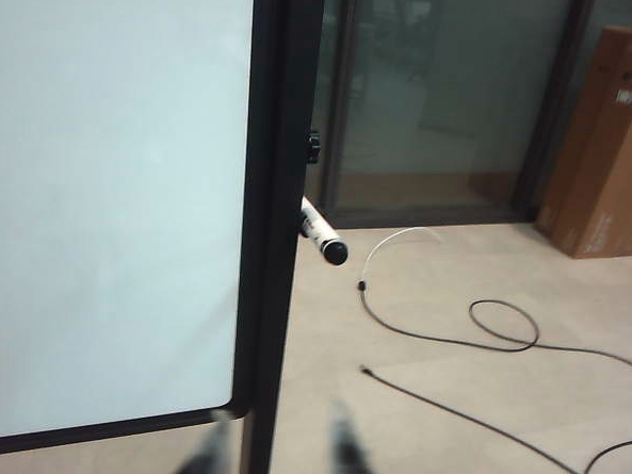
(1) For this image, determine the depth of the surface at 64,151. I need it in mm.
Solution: 274 mm
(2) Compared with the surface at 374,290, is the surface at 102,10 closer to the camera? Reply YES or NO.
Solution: YES
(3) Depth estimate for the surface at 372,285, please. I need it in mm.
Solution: 1898 mm
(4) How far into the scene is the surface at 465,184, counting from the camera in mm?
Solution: 2423 mm
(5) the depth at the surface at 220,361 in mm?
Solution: 373 mm
